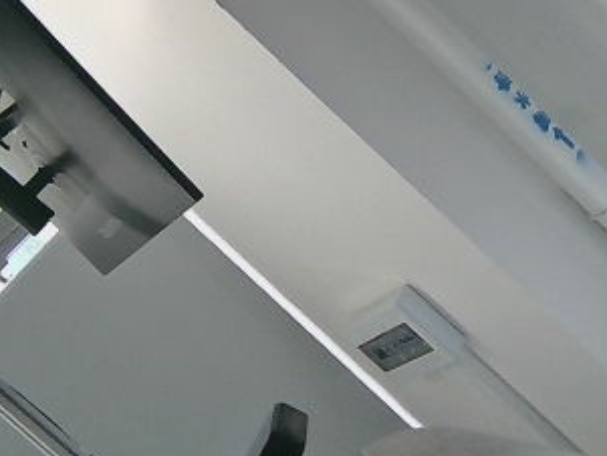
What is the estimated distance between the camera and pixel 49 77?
1019mm

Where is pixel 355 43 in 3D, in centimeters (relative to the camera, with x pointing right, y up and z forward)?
(14.1, 49.8, 251.2)

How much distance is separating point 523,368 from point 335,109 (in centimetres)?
93.1

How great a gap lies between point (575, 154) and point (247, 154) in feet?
2.96

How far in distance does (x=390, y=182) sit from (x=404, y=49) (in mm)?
396

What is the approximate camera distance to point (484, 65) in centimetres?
251.6

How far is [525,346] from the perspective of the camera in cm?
264.8

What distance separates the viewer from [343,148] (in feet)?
8.09

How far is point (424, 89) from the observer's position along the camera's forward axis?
8.458ft

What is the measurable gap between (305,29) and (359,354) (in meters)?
1.04

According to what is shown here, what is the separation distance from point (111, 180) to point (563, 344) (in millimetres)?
1768

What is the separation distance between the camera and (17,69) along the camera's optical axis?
3.462 ft

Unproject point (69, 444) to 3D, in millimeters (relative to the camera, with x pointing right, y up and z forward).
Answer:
(-333, -308, 1343)

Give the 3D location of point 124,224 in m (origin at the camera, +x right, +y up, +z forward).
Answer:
(-0.228, 0.004, 1.185)

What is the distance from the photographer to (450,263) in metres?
2.57

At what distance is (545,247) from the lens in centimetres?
259.1

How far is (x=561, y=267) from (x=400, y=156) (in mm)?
550

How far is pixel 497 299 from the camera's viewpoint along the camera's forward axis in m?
2.58
